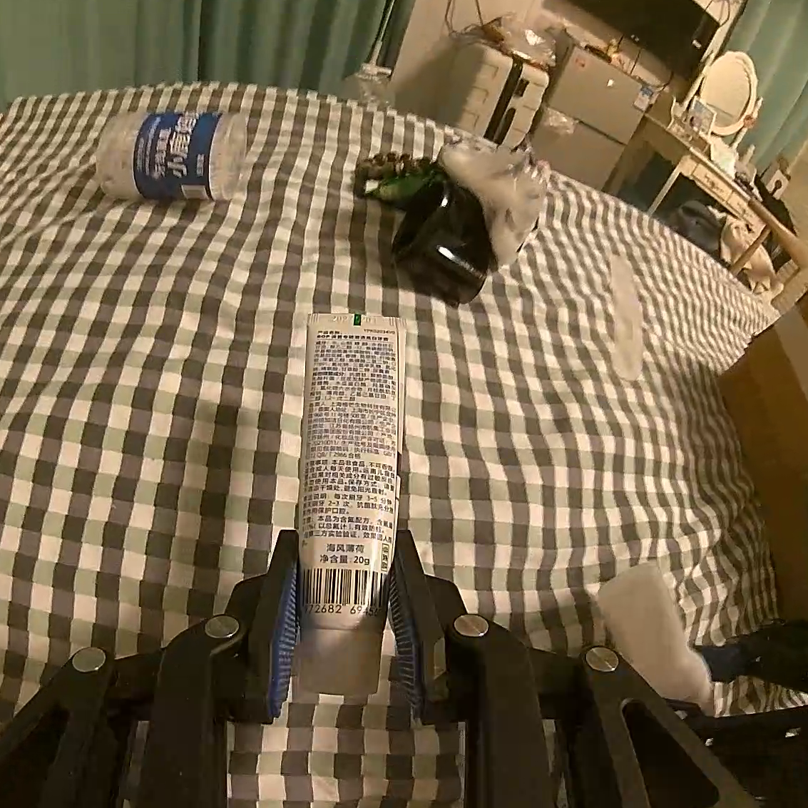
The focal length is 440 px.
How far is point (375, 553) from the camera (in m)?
0.105
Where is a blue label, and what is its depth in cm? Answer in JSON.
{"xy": [175, 156], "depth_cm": 20.1}
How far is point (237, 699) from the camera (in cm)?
6.5
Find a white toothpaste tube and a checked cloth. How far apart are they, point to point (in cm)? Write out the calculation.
White toothpaste tube: pixel (353, 438), depth ≈ 11.4 cm
Checked cloth: pixel (39, 374), depth ≈ 17.0 cm
Gap in the image plane ≈ 14.8 cm
Depth gap = 17.0 − 11.4 = 5.6 cm
Total distance = √(gap in the image plane² + depth gap²) = √(14.8² + 5.6²) = 15.8 cm
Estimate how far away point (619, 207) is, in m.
0.334
